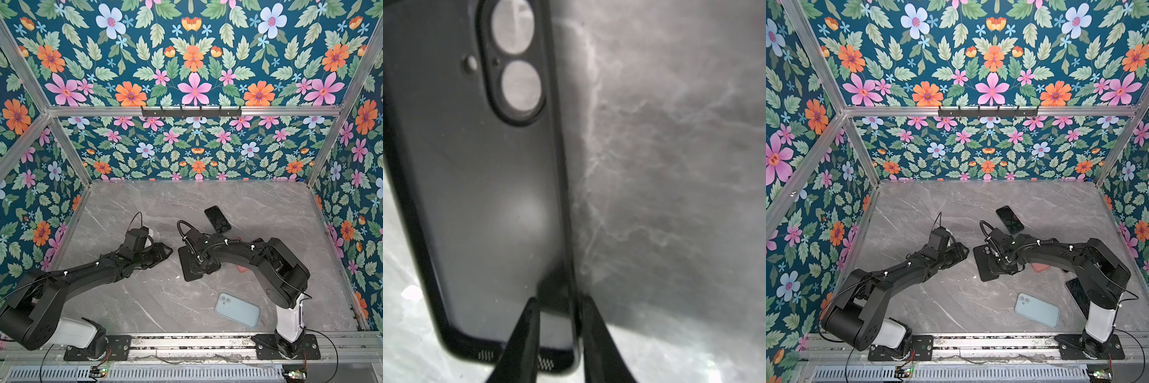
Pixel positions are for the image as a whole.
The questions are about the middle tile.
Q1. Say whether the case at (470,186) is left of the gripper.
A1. Yes

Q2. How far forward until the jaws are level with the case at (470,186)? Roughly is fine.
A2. 2 cm

